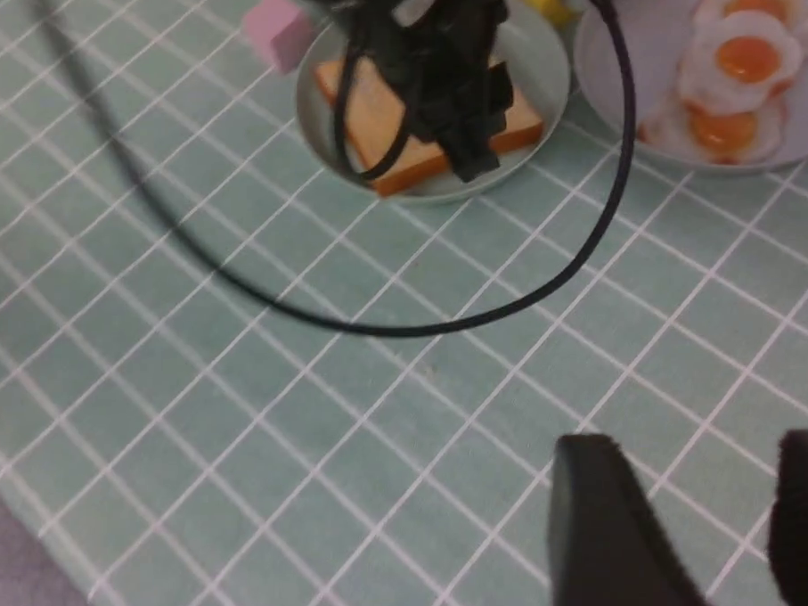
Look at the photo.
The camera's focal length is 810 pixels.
Which side of the egg at (739, 65), right or left, should a spoon go if it must sit between the egg at (739, 65) and the pink block at (276, 23) in the picture?

left

If you traced a finger across the picture starting from its right side, would it hit the pink block at (276, 23) after the egg at (739, 65)?

yes

A card covers exactly one half of the image, left or right. Which half must it be if the part of the grey plate at (529, 45) is showing?

left

